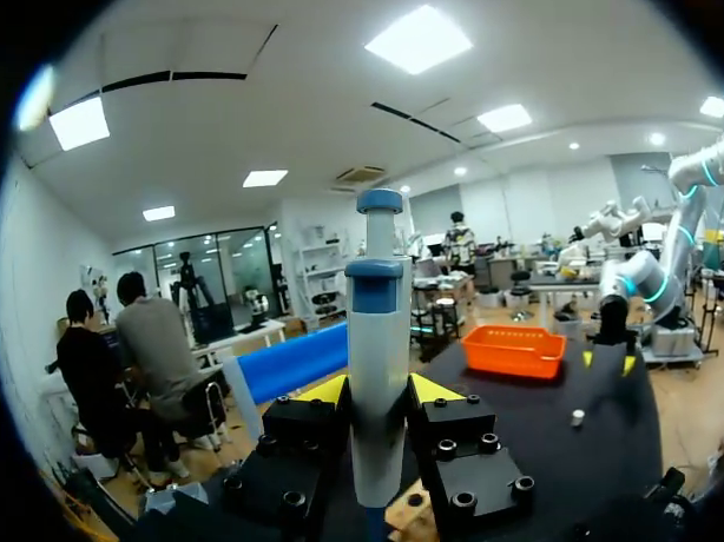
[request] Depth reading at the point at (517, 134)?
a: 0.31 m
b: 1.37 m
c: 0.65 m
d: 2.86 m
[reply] d
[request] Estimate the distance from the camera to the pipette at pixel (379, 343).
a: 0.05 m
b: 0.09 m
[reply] b
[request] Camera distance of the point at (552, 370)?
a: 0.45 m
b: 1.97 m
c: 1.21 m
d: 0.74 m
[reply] a
